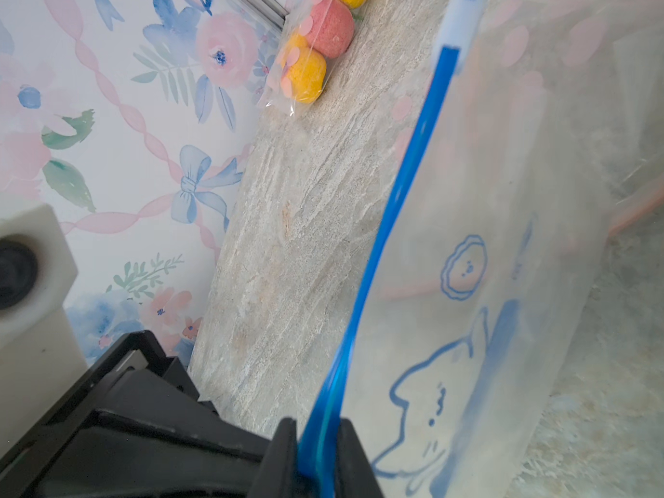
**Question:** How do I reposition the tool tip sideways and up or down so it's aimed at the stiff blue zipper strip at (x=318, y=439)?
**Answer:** 0.1 centimetres left, then 0.2 centimetres down.

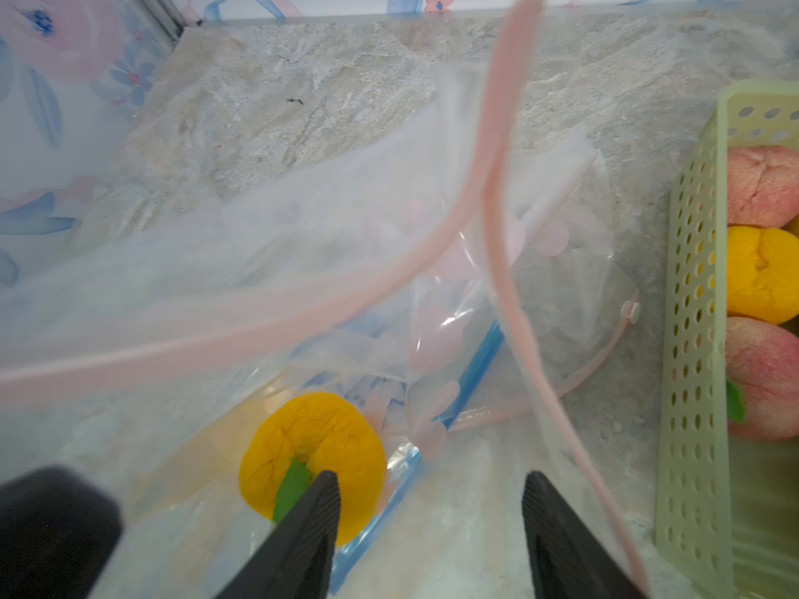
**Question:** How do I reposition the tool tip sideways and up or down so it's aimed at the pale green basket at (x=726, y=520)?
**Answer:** 13.5 centimetres right, then 6.8 centimetres down.

